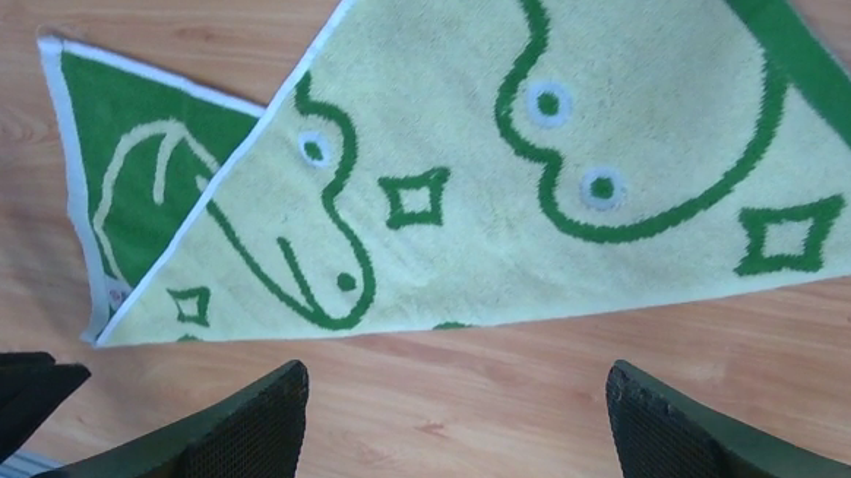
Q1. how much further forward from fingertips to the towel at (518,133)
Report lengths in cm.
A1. 14.2 cm

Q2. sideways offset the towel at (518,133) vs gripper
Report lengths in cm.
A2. 2.7 cm right

